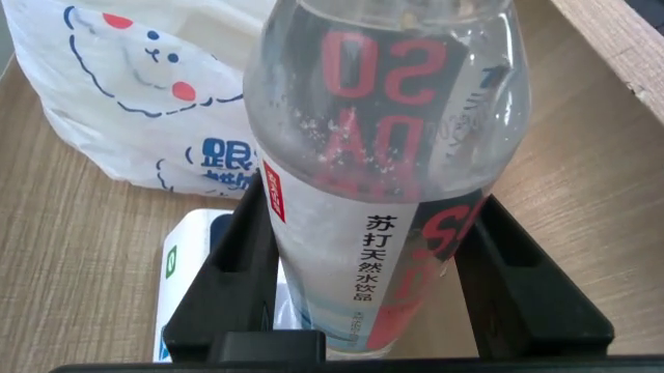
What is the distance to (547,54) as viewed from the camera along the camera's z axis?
31.1cm

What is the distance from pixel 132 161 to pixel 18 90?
0.337ft

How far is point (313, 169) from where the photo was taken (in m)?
0.064

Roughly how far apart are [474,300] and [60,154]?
10.61 inches

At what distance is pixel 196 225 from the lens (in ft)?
0.673

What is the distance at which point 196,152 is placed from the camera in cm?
23.3

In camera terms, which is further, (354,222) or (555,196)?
(555,196)

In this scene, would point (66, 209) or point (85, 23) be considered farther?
point (66, 209)

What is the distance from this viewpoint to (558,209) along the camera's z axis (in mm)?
365

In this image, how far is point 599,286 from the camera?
0.324 m

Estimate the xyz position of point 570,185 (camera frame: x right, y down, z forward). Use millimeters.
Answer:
(249, 1, 353)

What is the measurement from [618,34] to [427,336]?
293mm

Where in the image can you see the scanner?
[193,271]

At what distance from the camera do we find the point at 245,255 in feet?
0.283

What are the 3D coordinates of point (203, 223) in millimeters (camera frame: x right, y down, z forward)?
(-77, 23, 205)

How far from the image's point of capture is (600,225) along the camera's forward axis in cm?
32.9

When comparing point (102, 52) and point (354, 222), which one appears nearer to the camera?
point (354, 222)

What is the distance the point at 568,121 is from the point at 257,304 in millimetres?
371
